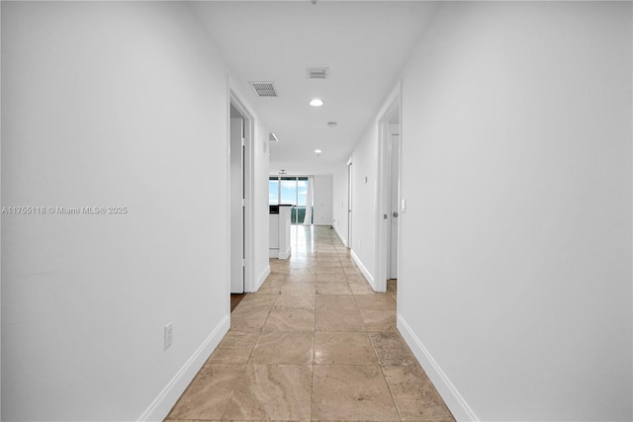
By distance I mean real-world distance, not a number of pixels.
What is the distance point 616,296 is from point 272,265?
460 centimetres

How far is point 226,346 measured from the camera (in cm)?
220

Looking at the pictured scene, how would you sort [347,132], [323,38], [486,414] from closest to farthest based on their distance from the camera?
[486,414] → [323,38] → [347,132]

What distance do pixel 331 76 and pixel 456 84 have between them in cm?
135

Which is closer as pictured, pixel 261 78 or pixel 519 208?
pixel 519 208

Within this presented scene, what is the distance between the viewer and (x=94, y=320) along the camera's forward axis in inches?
41.1

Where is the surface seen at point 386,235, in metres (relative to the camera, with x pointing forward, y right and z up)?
(3.61, 0.91, -0.32)

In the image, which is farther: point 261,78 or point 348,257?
point 348,257

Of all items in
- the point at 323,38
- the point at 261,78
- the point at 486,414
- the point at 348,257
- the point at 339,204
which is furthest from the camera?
the point at 339,204

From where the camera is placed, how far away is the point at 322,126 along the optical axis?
4.24 meters

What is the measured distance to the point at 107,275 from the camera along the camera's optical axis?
1090mm

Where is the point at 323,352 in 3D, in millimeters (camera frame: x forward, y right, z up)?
(2117, 57, -1080)

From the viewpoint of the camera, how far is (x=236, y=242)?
338 cm

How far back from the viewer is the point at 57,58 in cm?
91

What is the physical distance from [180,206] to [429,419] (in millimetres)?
1800

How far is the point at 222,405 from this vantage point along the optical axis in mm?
1553

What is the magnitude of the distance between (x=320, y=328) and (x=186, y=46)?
94.0 inches

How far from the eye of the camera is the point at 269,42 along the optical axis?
2.05 metres

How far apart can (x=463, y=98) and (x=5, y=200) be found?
1871mm

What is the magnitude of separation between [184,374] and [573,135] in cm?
214

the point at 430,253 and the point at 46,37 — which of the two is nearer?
the point at 46,37

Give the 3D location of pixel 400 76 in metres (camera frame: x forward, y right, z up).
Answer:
(2.50, 0.75, 1.21)

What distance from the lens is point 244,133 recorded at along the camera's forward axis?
11.1 feet
